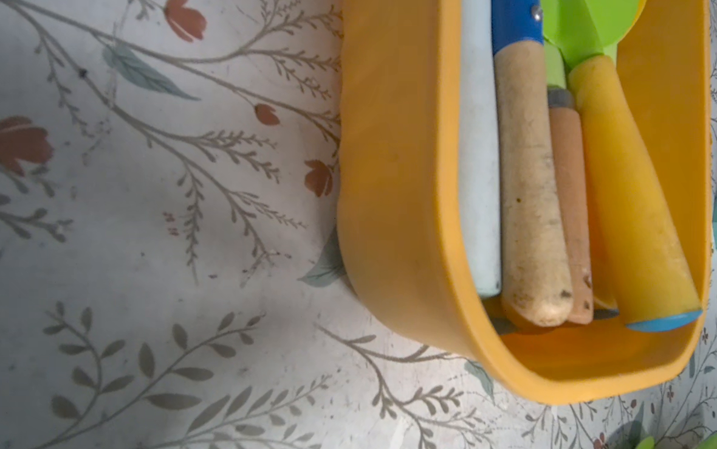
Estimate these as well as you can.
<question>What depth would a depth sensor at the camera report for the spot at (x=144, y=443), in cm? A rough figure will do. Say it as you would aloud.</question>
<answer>ten centimetres</answer>
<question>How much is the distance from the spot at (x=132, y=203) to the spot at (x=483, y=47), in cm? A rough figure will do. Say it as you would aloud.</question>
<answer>twelve centimetres</answer>
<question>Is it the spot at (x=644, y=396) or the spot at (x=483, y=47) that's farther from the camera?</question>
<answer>the spot at (x=644, y=396)</answer>
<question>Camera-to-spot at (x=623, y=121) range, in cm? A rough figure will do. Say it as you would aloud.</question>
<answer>sixteen centimetres</answer>
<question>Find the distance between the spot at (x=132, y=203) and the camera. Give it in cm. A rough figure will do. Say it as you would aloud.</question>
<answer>eleven centimetres</answer>
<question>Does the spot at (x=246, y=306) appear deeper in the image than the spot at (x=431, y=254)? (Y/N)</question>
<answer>Y</answer>
